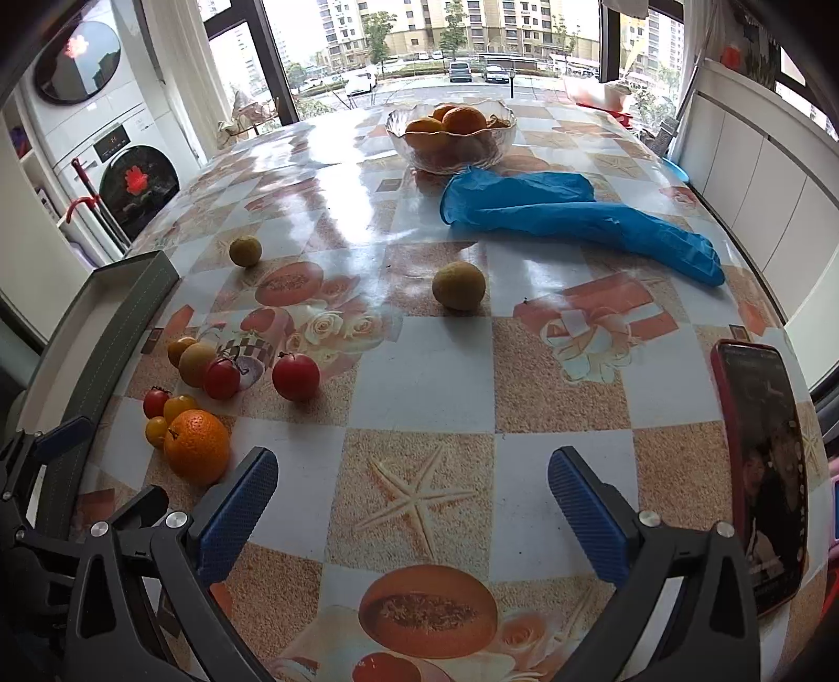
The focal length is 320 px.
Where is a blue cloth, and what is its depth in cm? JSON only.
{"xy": [543, 204], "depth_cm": 17.9}
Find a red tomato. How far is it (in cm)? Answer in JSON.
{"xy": [295, 375], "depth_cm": 14.1}
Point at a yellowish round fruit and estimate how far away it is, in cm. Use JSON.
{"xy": [459, 285], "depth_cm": 15.4}
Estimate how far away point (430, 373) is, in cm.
15.1
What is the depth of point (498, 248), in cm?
19.2
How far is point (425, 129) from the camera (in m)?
0.218
